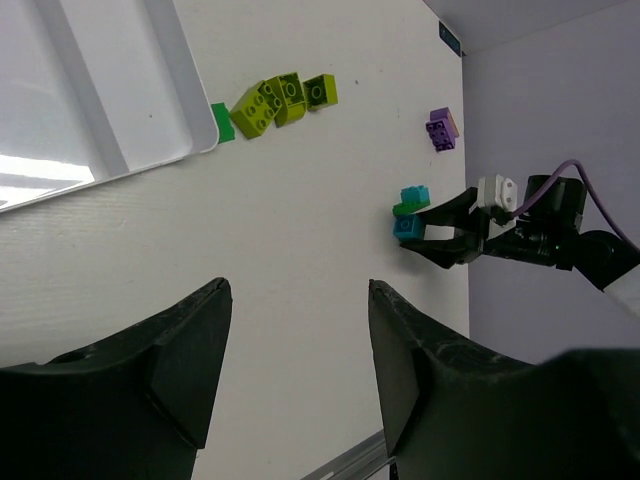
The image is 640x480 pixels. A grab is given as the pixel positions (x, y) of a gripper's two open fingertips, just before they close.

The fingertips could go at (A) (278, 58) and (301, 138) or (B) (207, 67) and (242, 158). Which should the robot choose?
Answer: A

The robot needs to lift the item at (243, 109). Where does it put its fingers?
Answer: [[253, 71], [275, 133]]

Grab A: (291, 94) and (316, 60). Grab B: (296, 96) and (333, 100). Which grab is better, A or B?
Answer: B

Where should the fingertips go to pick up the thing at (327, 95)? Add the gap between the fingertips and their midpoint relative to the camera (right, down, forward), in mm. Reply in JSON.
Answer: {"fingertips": [[296, 96], [333, 112]], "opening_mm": 65, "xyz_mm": [4, -160, 451]}

